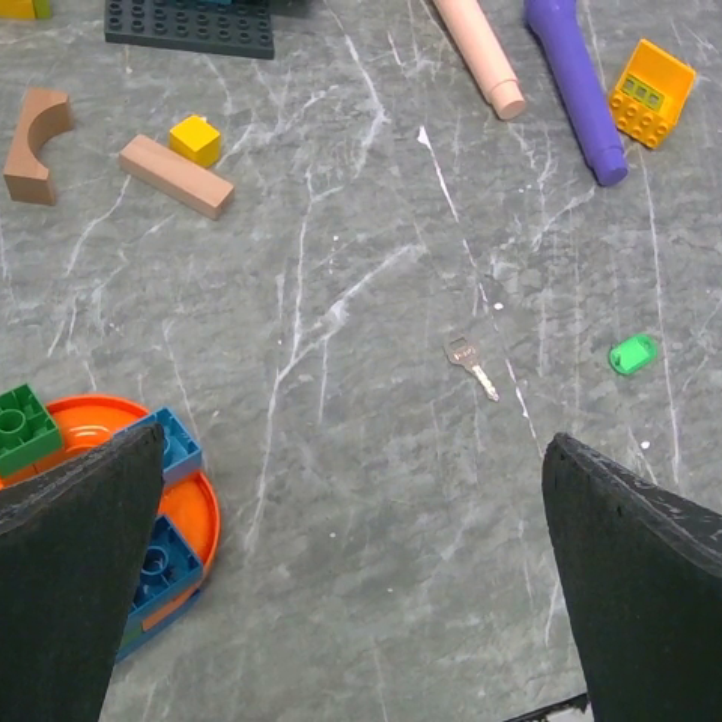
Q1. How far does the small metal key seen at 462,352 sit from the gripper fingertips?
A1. 30.8 cm

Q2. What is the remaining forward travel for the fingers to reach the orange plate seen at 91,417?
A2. 11.3 cm

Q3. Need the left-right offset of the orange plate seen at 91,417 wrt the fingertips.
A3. left: 14.8 cm

